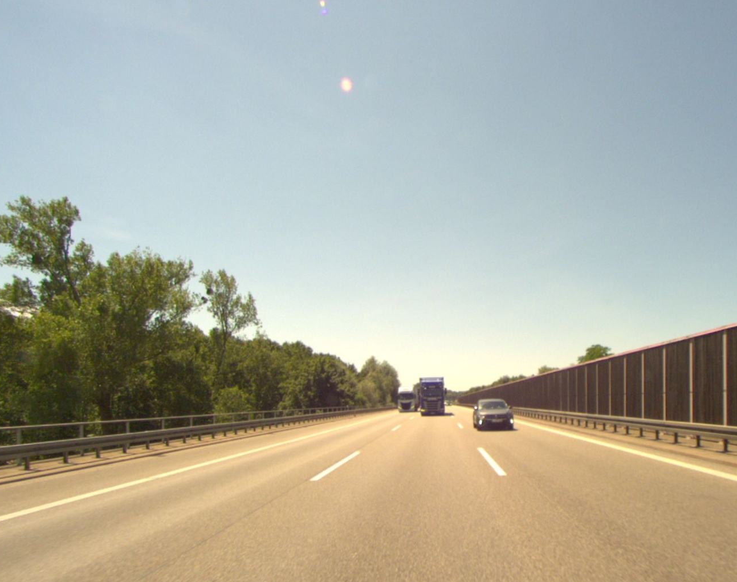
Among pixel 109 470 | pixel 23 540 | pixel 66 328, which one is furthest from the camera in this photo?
pixel 66 328

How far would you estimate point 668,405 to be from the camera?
1645 centimetres

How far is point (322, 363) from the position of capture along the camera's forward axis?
80677 millimetres

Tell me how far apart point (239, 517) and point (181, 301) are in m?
69.3

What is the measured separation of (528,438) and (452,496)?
12349 millimetres

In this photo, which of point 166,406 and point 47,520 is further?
point 166,406

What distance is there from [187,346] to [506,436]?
58084 mm

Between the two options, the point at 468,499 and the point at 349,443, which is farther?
the point at 349,443

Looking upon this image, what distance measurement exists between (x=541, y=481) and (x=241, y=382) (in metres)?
75.6

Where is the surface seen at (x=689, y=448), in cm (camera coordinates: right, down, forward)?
(915, 432, 1306)

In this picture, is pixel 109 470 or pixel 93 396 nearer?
pixel 109 470

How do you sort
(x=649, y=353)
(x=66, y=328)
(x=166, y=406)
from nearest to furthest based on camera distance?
(x=649, y=353)
(x=66, y=328)
(x=166, y=406)

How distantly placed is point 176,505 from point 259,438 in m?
17.2

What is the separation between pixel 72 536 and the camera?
7.00 m

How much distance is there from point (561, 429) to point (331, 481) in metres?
16.9

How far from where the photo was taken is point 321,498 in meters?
8.67

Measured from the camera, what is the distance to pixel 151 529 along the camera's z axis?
710 cm

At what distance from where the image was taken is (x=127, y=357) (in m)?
64.4

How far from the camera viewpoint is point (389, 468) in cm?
1222

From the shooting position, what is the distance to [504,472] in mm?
10772

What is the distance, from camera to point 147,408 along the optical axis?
66291 mm

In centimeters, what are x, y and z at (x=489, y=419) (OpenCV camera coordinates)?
(673, 698, 2712)

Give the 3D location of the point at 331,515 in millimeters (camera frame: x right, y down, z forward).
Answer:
(-547, 3310, 7375)
